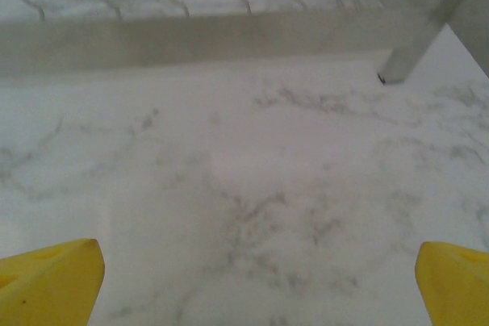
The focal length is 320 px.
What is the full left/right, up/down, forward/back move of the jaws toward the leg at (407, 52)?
right 9.8 cm, up 3.4 cm, forward 14.7 cm
